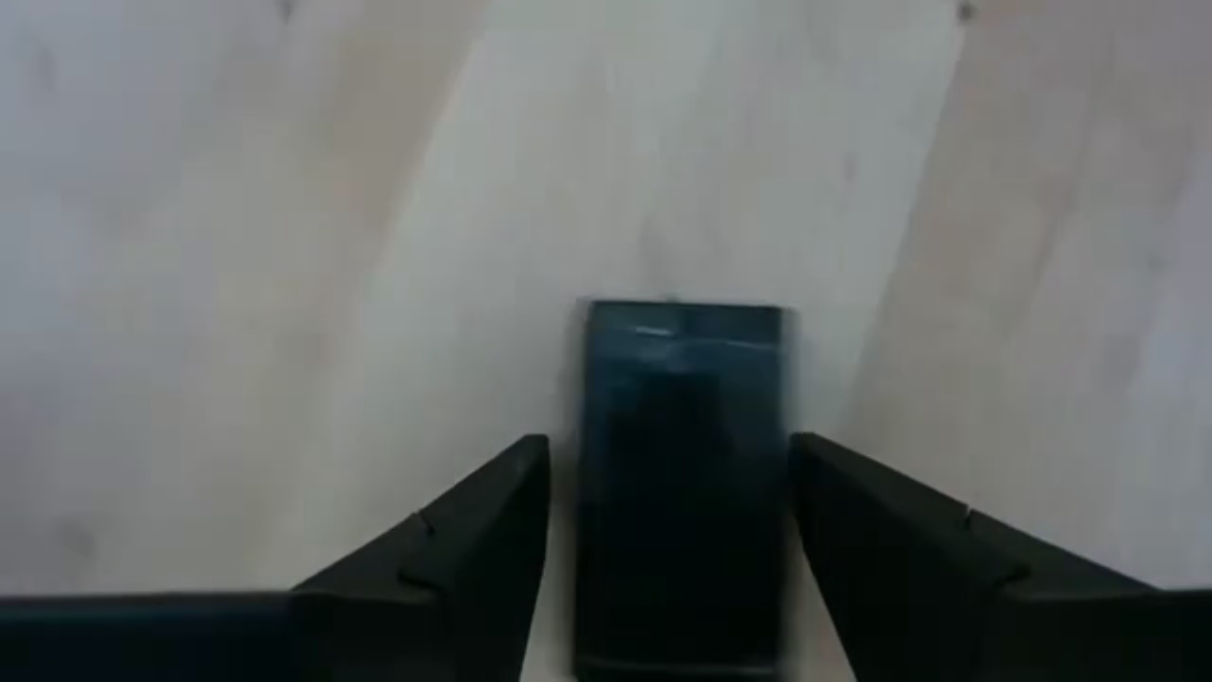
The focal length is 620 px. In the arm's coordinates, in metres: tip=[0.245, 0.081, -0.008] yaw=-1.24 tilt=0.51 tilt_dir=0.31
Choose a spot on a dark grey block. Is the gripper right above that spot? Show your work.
Dark grey block: at (682, 482)
Where the gripper would land: (667, 454)
Gap right in the picture ≈ 0.001 m
Gap up in the picture ≈ -0.004 m
Picture right, in the arm's axes = (cos(yaw), sin(yaw)) = (cos(-1.24), sin(-1.24)) = (0.325, -0.946)
Picture up, in the arm's axes = (-sin(yaw), cos(yaw)) = (0.946, 0.325)
Move = gap right × picture right + gap up × picture up = 0.001 × (0.325, -0.946) + (-0.004) × (0.946, 0.325) = (-0.003, -0.002) m
Target = tip + move = (0.245, 0.081) + (-0.003, -0.002) = (0.242, 0.079) m
Length of the move = √((-0.003)² + (-0.002)²) = 0.004 m
Lined up (within 0.02 m)? 0.004 < 0.02, so yes
